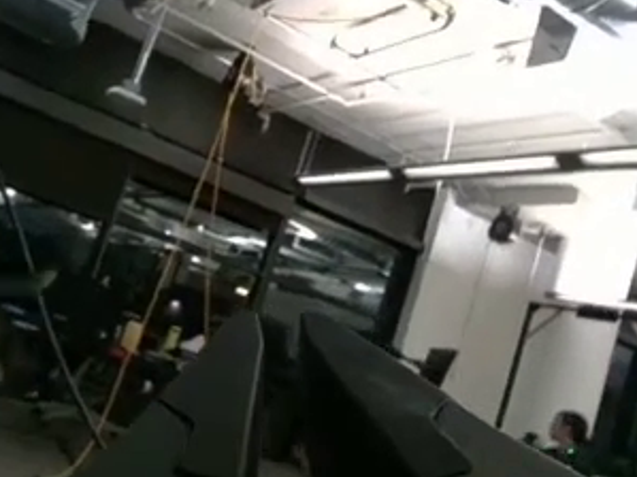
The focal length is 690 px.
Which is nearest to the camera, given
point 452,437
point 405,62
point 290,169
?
point 452,437

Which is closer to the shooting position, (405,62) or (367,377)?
(367,377)

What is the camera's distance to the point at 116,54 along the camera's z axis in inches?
180.63

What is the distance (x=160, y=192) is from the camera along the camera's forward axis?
4.729m

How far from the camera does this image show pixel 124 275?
15.149ft

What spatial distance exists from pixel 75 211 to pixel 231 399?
4.698 m

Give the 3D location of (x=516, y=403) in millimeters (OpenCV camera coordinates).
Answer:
(1232, 1042, 4564)

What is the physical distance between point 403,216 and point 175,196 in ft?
5.673

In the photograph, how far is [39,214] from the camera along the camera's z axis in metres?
4.372

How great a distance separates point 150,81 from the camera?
15.381 feet

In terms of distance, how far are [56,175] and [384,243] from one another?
2.457 meters

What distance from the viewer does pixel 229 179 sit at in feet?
16.260

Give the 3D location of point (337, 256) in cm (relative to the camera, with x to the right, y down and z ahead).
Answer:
(12.5, 13.2, 522.2)

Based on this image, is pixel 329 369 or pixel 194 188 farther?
pixel 194 188

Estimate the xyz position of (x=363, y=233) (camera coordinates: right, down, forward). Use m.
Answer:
(0.316, -0.043, 5.283)

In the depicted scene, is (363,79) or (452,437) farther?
(363,79)

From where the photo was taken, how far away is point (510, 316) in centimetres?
517.1

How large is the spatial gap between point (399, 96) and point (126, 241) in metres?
2.037

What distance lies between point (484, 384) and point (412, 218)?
130.3 centimetres

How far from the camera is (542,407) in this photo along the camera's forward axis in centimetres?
454.4

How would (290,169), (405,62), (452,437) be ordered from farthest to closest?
(290,169), (405,62), (452,437)

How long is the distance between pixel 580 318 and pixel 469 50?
195.4 centimetres

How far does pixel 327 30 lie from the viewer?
393.3 cm
